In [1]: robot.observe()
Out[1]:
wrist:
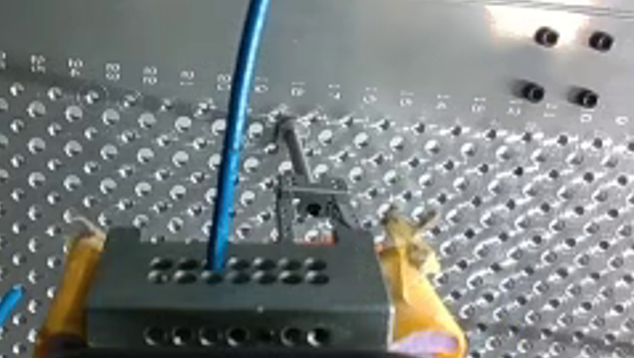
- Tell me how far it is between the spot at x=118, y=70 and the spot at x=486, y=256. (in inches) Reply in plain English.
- The direct distance between the spot at x=118, y=70 and the spot at x=486, y=256 works out to 10.1 in.
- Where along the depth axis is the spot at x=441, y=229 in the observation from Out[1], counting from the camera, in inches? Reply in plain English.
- From where the picture was taken, the spot at x=441, y=229 in the observation from Out[1] is about 20.3 in away.
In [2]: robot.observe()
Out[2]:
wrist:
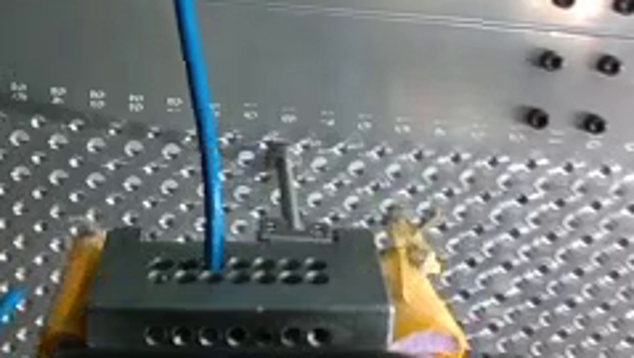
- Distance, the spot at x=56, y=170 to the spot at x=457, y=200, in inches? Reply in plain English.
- The spot at x=457, y=200 lies at a distance from the spot at x=56, y=170 of about 9.1 in.
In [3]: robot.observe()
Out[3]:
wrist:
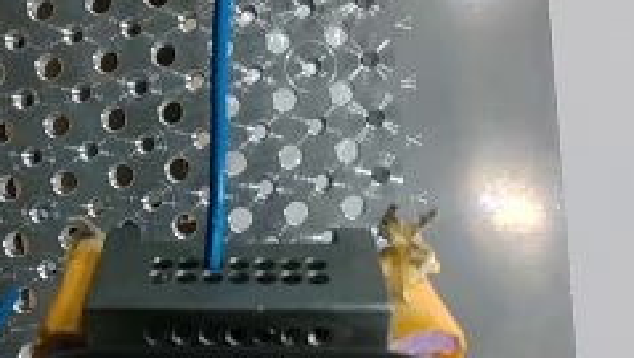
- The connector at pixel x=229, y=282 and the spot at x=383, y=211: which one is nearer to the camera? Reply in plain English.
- Out of the connector at pixel x=229, y=282 and the spot at x=383, y=211, closest to the camera is the connector at pixel x=229, y=282.
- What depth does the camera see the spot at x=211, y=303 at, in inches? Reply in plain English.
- The scene depth at the spot at x=211, y=303 is 4.0 in.
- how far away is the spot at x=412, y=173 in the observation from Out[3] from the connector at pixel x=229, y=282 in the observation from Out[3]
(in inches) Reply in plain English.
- As the crow flies, the connector at pixel x=229, y=282 in the observation from Out[3] to the spot at x=412, y=173 in the observation from Out[3] is 7.7 in.
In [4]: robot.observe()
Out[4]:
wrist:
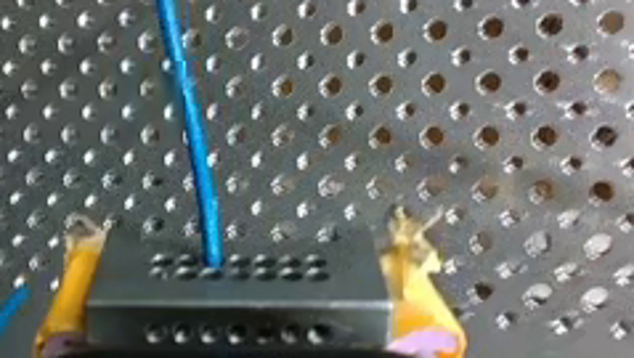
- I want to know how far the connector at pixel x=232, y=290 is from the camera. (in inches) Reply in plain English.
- The connector at pixel x=232, y=290 has a depth from the camera of 4.1 in.
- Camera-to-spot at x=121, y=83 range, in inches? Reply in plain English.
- The spot at x=121, y=83 is at a depth of 14.6 in.
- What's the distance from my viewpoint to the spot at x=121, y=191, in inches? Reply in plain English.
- In this image, the depth of the spot at x=121, y=191 is roughly 14.8 in.
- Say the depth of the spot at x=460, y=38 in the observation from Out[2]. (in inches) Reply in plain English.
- The spot at x=460, y=38 in the observation from Out[2] sits 17.3 in from the camera.
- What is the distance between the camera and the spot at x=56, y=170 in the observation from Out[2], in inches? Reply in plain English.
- Looking through the camera, the spot at x=56, y=170 in the observation from Out[2] is about 17.5 in away.
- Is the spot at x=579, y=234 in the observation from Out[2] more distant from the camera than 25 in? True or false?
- False
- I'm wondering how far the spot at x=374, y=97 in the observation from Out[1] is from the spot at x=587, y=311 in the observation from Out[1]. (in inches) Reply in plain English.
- The real-world distance between the spot at x=587, y=311 in the observation from Out[1] and the spot at x=374, y=97 in the observation from Out[1] is approximately 8.2 in.
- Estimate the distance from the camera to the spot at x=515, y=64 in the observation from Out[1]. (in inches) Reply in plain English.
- The spot at x=515, y=64 in the observation from Out[1] sits 18.7 in from the camera.
